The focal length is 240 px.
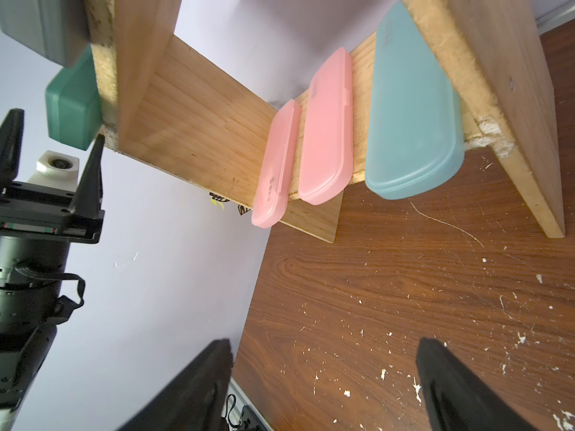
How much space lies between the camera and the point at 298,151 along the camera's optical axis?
0.367 meters

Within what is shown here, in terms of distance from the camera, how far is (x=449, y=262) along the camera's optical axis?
1.084 ft

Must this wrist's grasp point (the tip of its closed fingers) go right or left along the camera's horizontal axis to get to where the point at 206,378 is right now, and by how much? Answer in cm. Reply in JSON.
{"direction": "left", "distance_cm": 3.9}

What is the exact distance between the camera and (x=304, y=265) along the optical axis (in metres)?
0.629

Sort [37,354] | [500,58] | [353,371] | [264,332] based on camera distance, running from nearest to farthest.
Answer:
[500,58]
[37,354]
[353,371]
[264,332]

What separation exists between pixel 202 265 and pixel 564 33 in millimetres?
917

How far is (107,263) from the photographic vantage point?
0.692 m

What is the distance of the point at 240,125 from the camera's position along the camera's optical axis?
1.557 feet

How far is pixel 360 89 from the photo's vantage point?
0.905 feet

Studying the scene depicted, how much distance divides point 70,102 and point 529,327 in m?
0.510

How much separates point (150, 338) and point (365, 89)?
81.3cm

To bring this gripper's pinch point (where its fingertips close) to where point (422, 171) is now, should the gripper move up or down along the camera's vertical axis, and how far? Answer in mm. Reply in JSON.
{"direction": "up", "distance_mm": 79}

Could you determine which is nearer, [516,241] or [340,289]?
[516,241]

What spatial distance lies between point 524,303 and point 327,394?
350 millimetres

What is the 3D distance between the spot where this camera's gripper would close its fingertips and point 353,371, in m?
0.387

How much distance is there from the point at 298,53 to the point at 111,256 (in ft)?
2.212

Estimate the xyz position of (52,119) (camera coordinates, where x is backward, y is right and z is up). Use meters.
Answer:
(-0.256, -0.220, 0.085)

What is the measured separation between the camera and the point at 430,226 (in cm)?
37.3

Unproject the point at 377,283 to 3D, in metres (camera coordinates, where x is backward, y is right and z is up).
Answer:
(-0.424, 0.167, -0.116)

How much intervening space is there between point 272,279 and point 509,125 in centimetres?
67.7

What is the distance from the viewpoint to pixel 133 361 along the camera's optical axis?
716 millimetres

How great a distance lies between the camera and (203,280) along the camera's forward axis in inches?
31.74

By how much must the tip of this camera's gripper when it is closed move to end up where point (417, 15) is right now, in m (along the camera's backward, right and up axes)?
(-0.005, 0.044, 0.132)

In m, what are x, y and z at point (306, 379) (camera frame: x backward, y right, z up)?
(-0.493, 0.043, -0.317)

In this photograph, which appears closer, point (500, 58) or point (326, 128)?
point (500, 58)

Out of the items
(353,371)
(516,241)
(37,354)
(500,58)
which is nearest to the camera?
(500,58)

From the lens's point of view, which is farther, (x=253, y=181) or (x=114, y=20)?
(x=253, y=181)
